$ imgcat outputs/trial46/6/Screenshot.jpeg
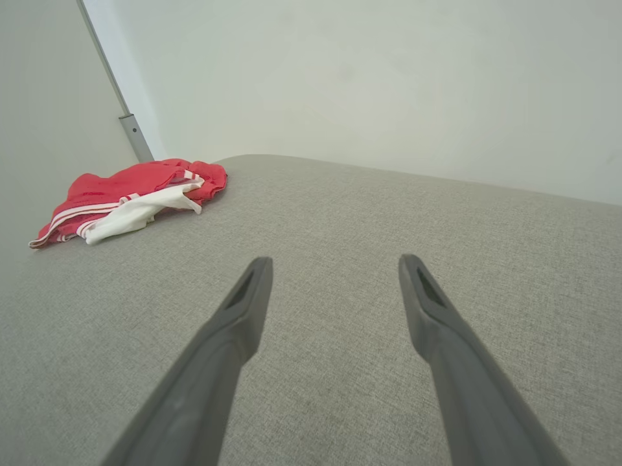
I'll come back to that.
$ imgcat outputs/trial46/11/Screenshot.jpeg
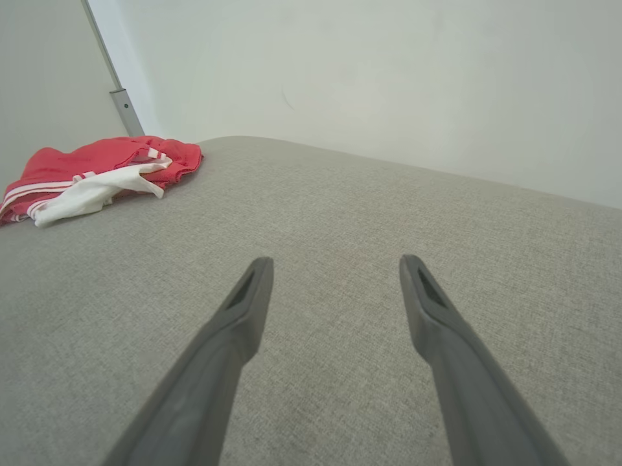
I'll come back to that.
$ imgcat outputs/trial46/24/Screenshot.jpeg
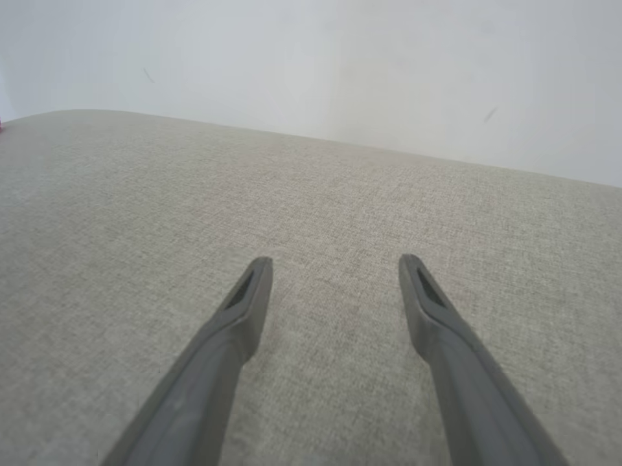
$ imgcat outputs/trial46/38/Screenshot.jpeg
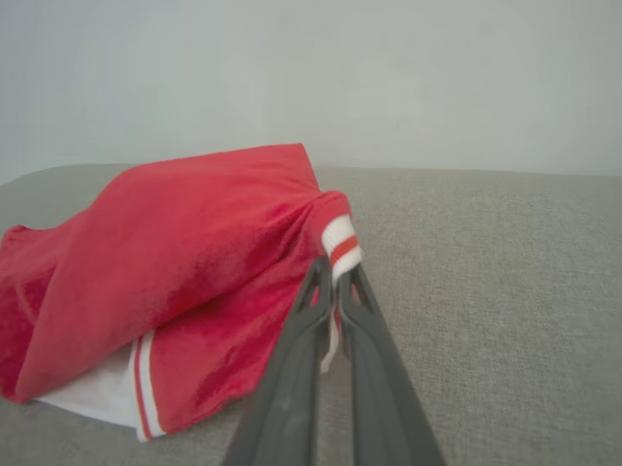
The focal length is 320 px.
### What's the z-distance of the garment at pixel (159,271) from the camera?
The z-distance from the camera to the garment at pixel (159,271) is 124 mm.

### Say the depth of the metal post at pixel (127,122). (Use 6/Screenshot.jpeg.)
Seen from the camera, the metal post at pixel (127,122) lies at a depth of 968 mm.

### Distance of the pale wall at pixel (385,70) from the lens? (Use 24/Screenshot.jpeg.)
The distance from the camera to the pale wall at pixel (385,70) is 362 mm.

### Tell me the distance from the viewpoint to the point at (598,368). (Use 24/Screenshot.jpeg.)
From the lens, the point at (598,368) is about 81 mm away.

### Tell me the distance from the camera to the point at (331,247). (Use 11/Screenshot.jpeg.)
The estimated depth of the point at (331,247) from the camera is 217 mm.

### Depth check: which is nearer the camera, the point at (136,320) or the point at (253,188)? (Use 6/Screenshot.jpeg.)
Of the point at (136,320) and the point at (253,188), the one in front from the camera's view is the point at (136,320).

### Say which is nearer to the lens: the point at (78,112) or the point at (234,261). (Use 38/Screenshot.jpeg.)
Of the point at (78,112) and the point at (234,261), the shallower in depth is the point at (234,261).

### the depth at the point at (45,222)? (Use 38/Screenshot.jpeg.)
The distance from the camera to the point at (45,222) is 316 mm.

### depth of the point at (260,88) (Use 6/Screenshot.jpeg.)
Relative to the camera, the point at (260,88) sits at a depth of 687 mm.

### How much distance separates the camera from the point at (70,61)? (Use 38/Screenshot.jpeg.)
In camera coordinates, the point at (70,61) has a depth of 573 mm.

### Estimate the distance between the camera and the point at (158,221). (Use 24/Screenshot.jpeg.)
The point at (158,221) appears at a camera distance of 160 mm.

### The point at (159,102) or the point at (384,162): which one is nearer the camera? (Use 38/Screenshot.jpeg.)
Of the point at (159,102) and the point at (384,162), the shallower in depth is the point at (384,162).

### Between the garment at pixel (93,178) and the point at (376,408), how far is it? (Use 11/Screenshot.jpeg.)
As the crow flies, the point at (376,408) to the garment at pixel (93,178) is 323 mm.

